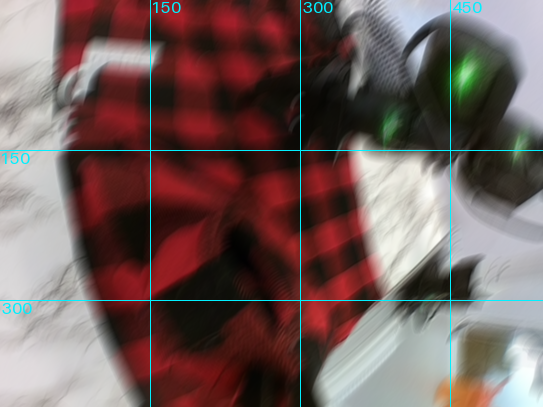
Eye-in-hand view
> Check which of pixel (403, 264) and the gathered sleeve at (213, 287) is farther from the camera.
pixel (403, 264)
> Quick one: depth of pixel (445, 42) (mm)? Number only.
144
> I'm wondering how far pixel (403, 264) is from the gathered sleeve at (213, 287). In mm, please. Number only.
506
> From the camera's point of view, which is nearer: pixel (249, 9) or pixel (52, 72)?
pixel (52, 72)
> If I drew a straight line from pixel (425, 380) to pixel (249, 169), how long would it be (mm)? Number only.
677
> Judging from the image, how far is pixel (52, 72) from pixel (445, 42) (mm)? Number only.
346
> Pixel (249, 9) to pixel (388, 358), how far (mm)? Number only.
637
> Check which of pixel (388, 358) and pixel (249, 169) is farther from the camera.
pixel (388, 358)
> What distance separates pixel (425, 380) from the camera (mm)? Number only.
572
